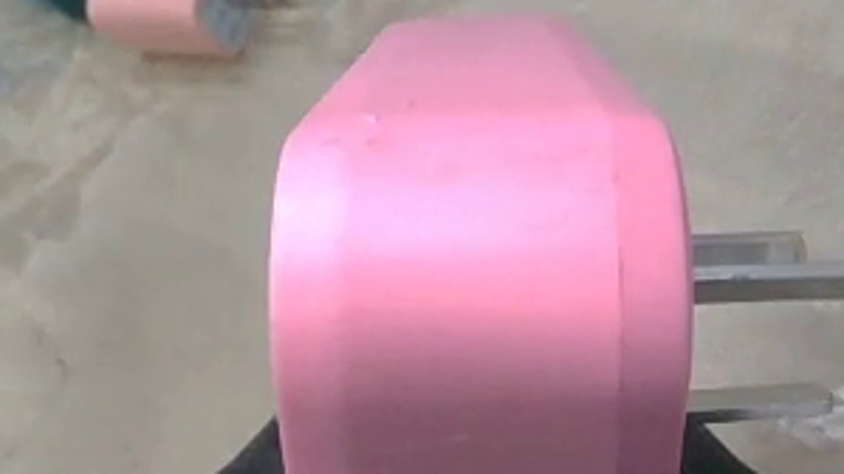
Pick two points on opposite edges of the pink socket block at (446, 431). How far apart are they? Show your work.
Real size: about 2.9 cm
Edge pixels: (280, 431), (681, 431)
Apparent size = 681 - 280 = 401 px
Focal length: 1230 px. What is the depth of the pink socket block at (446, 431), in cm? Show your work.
Depth = focal length * real size / apparent size = 1230 * 2.9 / 401 = 8.9 cm
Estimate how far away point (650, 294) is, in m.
0.085
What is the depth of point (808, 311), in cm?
26.9
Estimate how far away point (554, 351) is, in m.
0.085
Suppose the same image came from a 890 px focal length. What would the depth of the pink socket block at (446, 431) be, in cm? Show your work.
Depth = focal length * real size / apparent size = 890 * 2.9 / 401 = 6.4 cm
